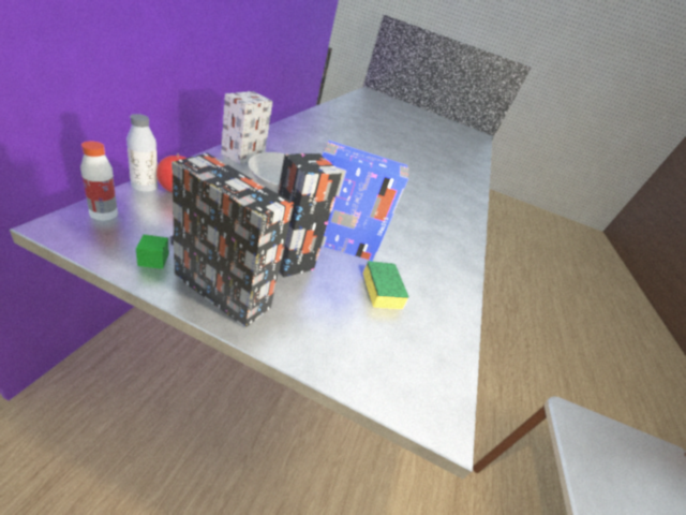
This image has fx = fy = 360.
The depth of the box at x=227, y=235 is 468mm.
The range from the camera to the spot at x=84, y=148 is 564mm.
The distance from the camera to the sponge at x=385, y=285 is 655mm.
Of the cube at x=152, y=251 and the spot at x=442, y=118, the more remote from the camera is the spot at x=442, y=118.
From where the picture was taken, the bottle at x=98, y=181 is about 594mm away.
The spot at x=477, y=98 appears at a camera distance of 1902mm.
